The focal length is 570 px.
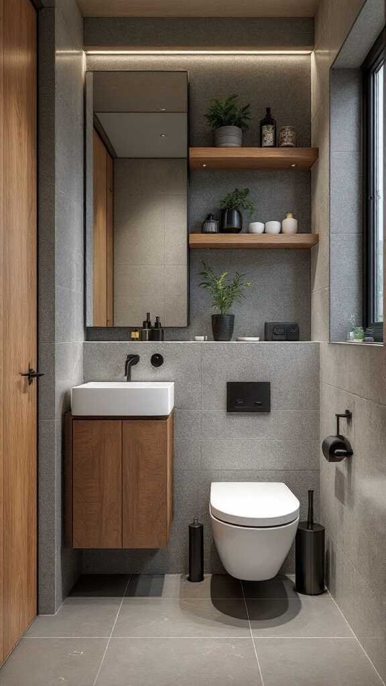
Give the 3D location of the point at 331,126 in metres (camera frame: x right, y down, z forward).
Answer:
(0.63, -0.99, 2.61)

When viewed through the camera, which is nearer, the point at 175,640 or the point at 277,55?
the point at 175,640

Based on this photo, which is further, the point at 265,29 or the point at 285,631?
the point at 265,29

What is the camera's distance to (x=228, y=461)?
9.23 ft

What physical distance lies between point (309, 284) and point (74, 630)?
199cm

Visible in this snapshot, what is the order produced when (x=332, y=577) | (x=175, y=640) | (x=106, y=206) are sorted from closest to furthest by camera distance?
(x=175, y=640) < (x=332, y=577) < (x=106, y=206)

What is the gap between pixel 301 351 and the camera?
9.27ft

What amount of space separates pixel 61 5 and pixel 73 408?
1.74m

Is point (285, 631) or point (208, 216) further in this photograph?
point (208, 216)

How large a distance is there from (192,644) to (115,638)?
0.98 feet

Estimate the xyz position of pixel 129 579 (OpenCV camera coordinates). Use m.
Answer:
(-0.31, 1.14, 2.75)

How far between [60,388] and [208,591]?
3.74 ft

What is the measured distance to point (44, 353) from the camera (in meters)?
2.36

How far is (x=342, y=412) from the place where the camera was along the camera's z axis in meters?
2.39

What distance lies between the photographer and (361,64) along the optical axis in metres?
2.53

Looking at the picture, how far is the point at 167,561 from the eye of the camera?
281cm

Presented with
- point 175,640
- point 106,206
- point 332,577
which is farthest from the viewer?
point 106,206

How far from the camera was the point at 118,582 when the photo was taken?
2715 millimetres

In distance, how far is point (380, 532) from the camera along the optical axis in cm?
187

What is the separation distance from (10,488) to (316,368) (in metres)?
1.53

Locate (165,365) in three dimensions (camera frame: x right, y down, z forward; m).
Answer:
(-0.14, 0.11, 2.83)

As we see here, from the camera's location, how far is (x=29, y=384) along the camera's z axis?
7.34 ft

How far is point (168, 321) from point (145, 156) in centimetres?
86
